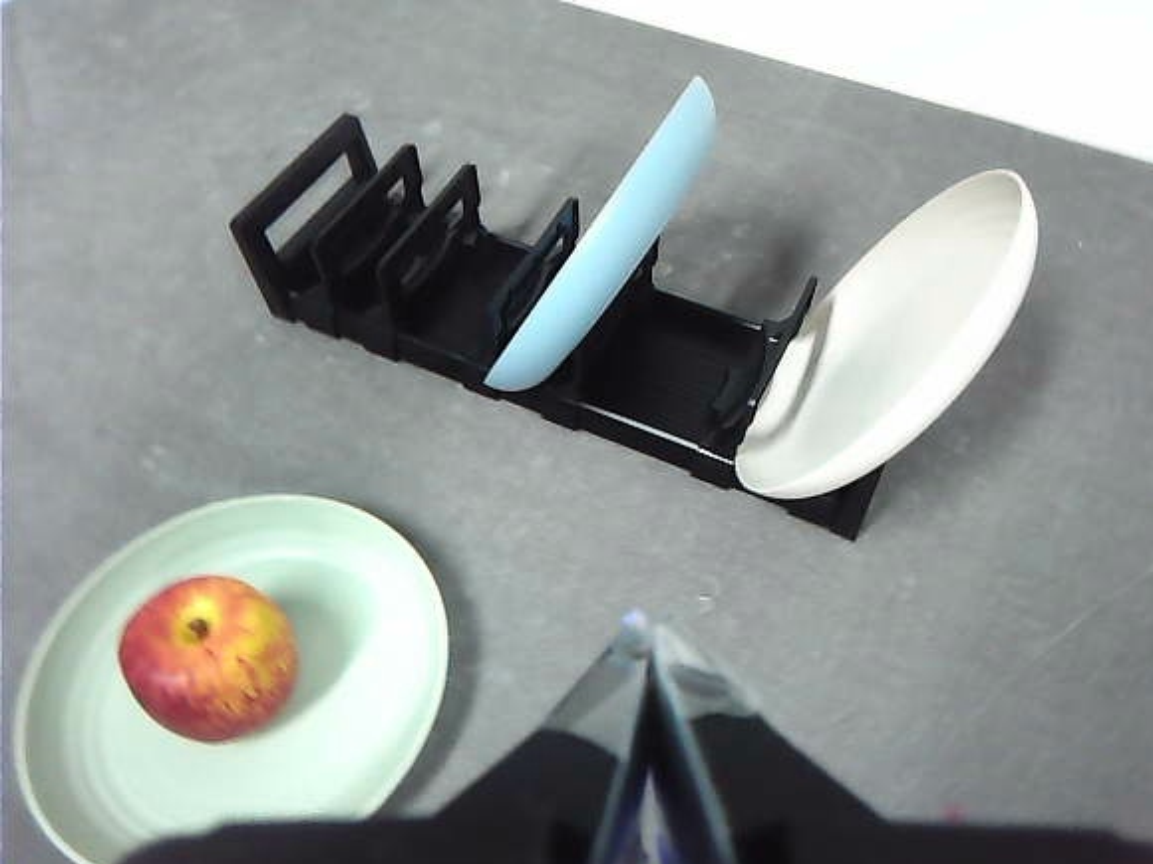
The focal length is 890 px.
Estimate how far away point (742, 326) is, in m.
0.57
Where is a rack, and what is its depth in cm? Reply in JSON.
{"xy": [460, 298], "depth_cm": 59.6}
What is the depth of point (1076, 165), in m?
0.68
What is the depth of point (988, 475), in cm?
53.2
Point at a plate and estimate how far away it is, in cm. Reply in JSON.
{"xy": [360, 636], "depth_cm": 46.3}
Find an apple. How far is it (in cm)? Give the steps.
Pixel: (209, 658)
Endpoints: (159, 592), (264, 724)
Size in pixels = √((264 − 159)² + (724 − 592)²) = 169 px
Physical size ≈ 7.6 cm
Distance = focal length × physical size ÷ size in pixels = 890 × 7.6 ÷ 169 = 40.0 cm
